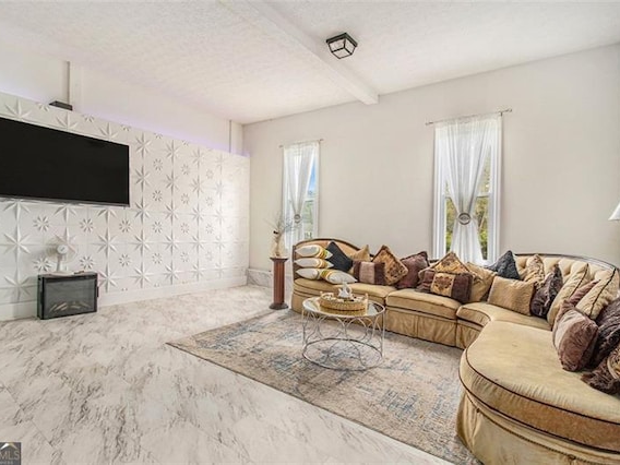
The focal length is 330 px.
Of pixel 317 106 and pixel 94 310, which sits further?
pixel 317 106

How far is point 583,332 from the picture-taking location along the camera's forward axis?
173 cm

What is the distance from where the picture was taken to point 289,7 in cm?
300

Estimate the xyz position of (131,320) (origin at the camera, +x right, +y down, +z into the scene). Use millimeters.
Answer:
(-2136, 1050, 3892)

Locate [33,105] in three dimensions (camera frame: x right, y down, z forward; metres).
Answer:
(-3.25, -1.49, 3.80)

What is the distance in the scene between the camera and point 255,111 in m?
5.82

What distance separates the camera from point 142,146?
4.84 m

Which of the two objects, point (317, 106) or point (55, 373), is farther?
point (317, 106)

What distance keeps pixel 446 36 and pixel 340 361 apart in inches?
133

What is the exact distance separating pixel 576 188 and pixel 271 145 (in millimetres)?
4600

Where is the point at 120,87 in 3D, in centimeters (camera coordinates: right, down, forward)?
(-275, -209, 471)

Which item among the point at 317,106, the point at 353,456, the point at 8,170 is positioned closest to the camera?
the point at 353,456

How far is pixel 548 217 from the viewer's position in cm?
382

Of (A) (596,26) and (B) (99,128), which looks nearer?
(A) (596,26)

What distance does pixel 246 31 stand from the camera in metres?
3.40

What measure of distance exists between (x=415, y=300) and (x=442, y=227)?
1.41 m

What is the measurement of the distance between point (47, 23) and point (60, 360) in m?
3.33

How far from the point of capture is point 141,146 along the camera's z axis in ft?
15.8

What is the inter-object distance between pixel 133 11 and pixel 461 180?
4060mm

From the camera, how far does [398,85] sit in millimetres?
4594

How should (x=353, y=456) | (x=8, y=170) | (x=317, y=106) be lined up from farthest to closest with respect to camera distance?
(x=317, y=106), (x=8, y=170), (x=353, y=456)

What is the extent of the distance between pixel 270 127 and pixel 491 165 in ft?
12.6

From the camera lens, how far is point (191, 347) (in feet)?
10.0
